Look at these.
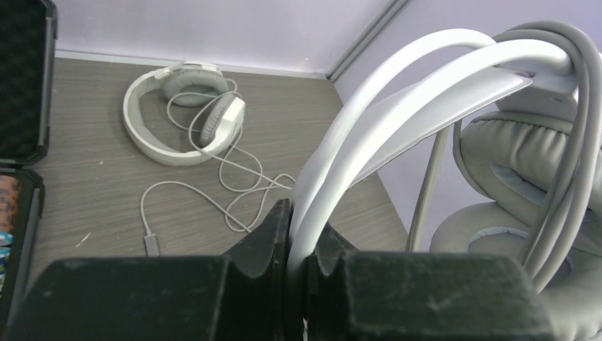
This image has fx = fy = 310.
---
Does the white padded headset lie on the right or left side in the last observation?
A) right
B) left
B
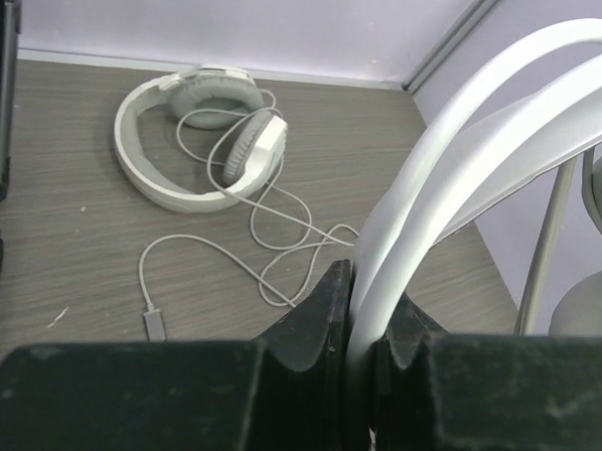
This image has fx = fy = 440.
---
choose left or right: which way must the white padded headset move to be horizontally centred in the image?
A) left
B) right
B
